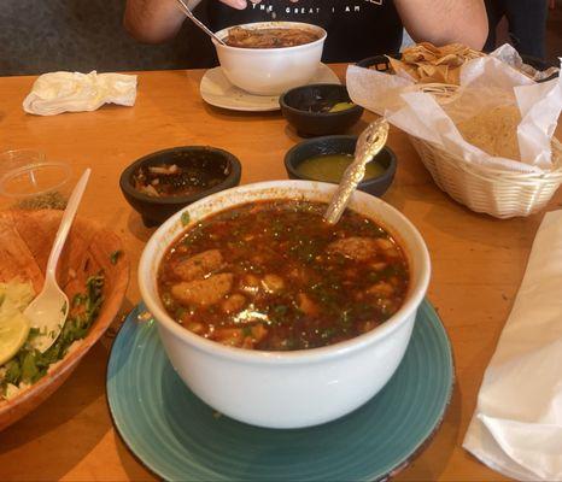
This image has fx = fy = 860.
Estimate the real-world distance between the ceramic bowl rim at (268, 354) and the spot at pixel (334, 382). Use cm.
approx 4.5 centimetres
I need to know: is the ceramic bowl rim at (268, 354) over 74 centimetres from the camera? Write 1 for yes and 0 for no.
0
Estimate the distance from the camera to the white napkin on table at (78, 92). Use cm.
Roughly 101.4 centimetres.
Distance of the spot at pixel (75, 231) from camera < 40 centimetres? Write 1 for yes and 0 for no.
0
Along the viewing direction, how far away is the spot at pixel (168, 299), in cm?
55.9 centimetres, roughly.
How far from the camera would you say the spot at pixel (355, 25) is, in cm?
About 127.3 centimetres from the camera.
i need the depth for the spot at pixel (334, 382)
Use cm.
Looks like 50.0 centimetres.
